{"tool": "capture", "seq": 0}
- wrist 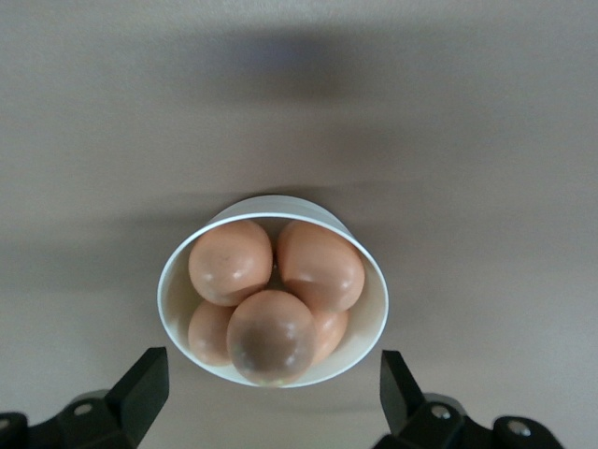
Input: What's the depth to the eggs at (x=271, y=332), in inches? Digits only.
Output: 6.3
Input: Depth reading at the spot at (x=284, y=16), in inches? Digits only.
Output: 6.5
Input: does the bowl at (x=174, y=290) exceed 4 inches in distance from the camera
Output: Yep
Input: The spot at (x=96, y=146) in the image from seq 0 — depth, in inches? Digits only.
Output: 7.6
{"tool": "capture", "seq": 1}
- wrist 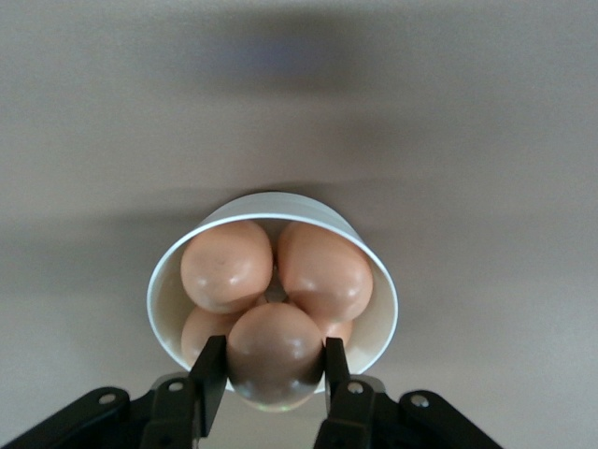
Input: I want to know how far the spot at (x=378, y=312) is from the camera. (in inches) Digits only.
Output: 7.3
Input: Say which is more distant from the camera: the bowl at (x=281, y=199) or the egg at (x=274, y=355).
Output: bowl
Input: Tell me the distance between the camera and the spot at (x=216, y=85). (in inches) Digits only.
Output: 6.5
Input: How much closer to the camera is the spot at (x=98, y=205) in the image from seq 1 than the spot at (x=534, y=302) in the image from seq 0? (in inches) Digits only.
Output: 2.3
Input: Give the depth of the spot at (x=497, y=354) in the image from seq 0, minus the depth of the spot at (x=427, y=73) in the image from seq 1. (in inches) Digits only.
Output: 4.5
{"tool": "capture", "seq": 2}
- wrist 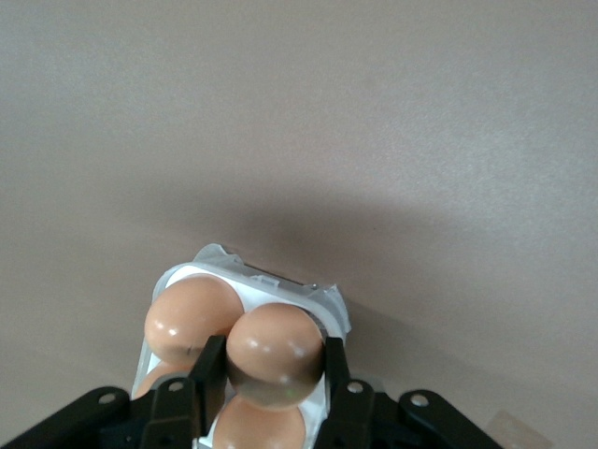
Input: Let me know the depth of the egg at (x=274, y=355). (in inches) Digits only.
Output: 5.4
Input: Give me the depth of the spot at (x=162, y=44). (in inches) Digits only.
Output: 8.3
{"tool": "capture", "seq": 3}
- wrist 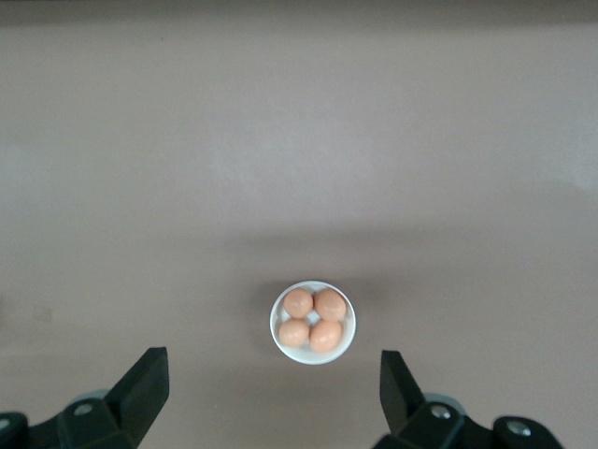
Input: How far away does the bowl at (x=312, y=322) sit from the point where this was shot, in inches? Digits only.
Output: 21.0
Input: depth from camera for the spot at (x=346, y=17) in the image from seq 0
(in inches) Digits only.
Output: 6.5
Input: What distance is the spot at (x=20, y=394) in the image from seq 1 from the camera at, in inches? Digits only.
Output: 10.9
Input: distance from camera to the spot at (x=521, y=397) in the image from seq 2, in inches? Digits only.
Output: 7.2
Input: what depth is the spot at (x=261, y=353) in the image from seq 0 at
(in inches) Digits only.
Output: 6.3
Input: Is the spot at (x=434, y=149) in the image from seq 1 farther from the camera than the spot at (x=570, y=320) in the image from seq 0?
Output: Nope
